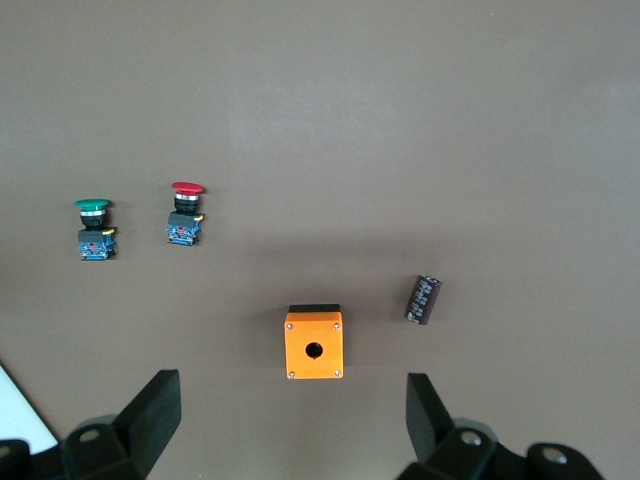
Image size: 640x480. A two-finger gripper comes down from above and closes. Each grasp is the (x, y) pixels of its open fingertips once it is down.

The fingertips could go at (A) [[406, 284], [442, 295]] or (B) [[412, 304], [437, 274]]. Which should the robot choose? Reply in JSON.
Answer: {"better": "A", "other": "finger_hits_object"}

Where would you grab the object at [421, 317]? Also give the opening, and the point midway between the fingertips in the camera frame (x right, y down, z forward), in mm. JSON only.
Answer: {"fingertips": [[399, 294], [441, 304]], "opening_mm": 61, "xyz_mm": [135, 80, 533]}

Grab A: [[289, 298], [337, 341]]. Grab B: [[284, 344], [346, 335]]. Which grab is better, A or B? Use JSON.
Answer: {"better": "B", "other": "finger_hits_object"}

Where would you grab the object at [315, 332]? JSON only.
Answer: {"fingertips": [[281, 340], [348, 338]]}

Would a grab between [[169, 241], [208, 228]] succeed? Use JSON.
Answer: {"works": true}

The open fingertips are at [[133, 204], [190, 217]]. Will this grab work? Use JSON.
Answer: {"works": false, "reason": "finger_hits_object"}

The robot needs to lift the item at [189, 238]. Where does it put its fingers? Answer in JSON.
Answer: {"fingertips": [[167, 210], [212, 216]]}

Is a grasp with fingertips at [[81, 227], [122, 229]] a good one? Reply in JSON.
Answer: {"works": true}

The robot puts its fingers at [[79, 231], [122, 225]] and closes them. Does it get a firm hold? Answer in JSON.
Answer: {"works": true}

